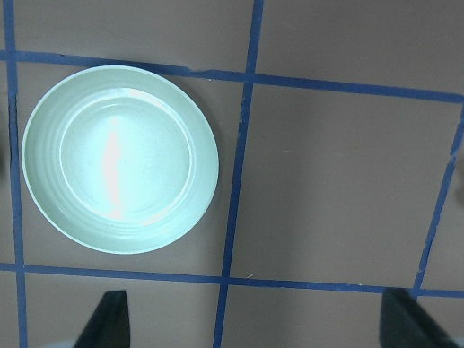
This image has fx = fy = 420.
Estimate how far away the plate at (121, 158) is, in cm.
42.0
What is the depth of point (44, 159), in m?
0.436
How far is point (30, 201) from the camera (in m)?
0.464
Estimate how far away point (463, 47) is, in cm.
43.3
